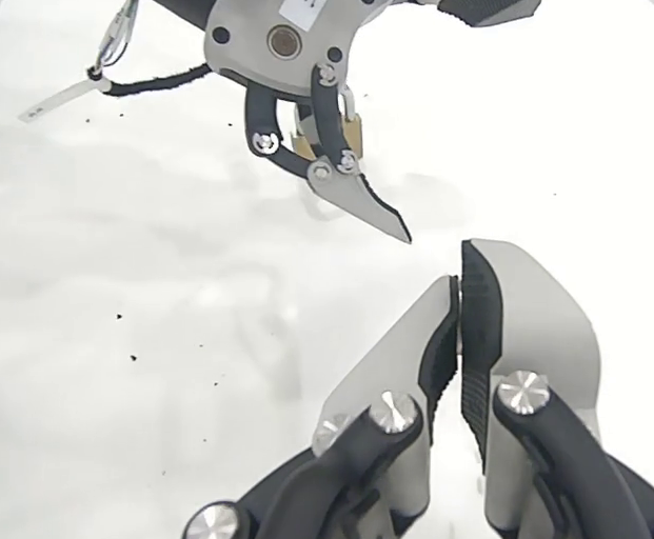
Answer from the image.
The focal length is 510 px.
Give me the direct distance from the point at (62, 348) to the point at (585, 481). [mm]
Approx. 269 millimetres

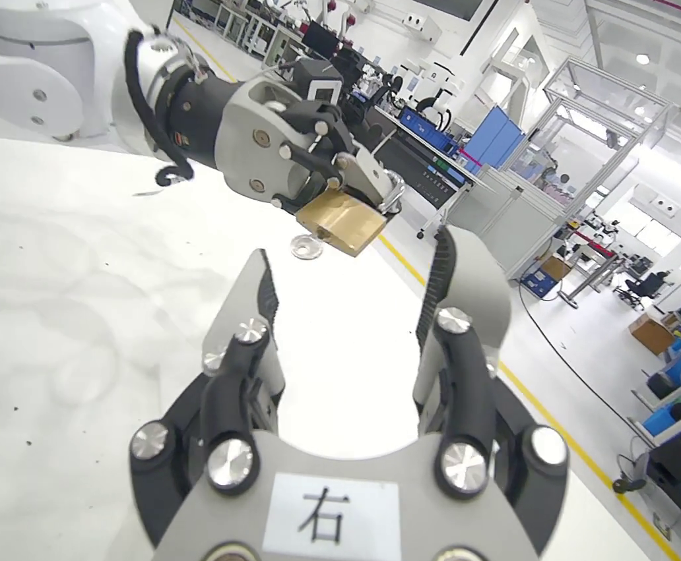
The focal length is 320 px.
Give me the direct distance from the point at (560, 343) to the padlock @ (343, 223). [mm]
Approx. 3508 millimetres

